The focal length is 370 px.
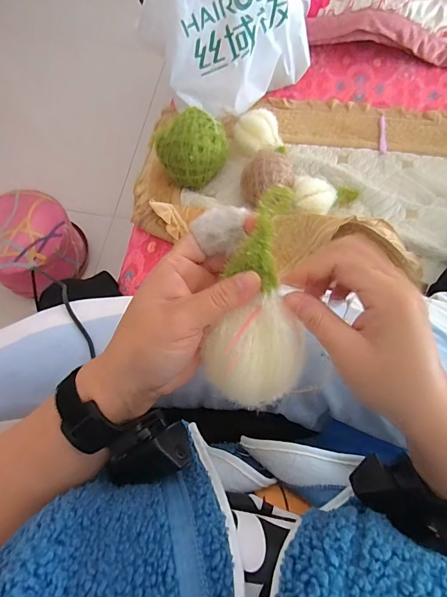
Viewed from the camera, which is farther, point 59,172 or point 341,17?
point 59,172

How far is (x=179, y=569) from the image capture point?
0.209m

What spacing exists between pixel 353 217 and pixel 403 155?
27.3 centimetres

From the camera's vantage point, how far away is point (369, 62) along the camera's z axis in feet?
2.834

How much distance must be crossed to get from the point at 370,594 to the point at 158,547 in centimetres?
11.8

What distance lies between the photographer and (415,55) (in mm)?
854

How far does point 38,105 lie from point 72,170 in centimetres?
38.3

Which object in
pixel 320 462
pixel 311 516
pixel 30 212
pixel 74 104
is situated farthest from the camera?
pixel 74 104

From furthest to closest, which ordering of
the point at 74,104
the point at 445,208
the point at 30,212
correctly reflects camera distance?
1. the point at 74,104
2. the point at 30,212
3. the point at 445,208

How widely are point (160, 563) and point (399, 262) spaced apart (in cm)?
58.1

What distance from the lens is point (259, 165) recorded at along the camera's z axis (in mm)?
655

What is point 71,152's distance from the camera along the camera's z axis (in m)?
2.134

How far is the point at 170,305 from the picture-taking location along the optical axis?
0.242 meters

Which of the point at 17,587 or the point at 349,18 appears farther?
the point at 349,18

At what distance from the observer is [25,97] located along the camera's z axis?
71.67 inches

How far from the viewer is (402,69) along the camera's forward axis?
0.858 meters

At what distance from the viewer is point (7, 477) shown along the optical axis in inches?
11.01

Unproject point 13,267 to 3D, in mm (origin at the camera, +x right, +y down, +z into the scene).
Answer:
(-574, -85, 1019)

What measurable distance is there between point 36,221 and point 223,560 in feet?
3.515

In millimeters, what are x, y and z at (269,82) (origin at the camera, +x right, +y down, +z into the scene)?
(97, -456, 790)

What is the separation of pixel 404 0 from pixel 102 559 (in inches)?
41.50

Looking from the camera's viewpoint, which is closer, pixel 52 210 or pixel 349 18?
pixel 349 18

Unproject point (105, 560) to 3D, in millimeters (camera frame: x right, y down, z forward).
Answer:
(-68, 149, 213)
